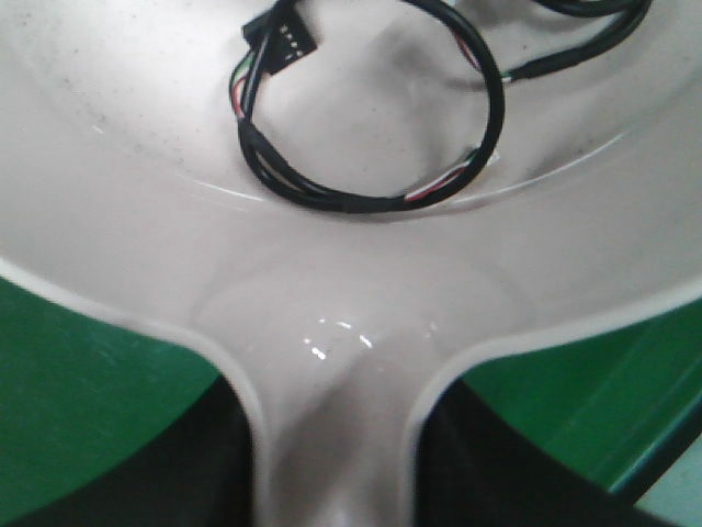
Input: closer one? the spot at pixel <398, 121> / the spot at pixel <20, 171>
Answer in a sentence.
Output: The spot at pixel <20, 171> is closest.
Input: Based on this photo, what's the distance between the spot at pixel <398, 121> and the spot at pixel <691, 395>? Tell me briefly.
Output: Approximately 13.8 cm.
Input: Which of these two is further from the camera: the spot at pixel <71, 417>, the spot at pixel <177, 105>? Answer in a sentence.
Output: I'd go with the spot at pixel <71, 417>.
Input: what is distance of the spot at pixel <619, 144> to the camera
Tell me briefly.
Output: Roughly 13.3 cm from the viewpoint.
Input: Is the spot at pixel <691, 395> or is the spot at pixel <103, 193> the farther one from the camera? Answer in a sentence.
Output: That's the spot at pixel <691, 395>.
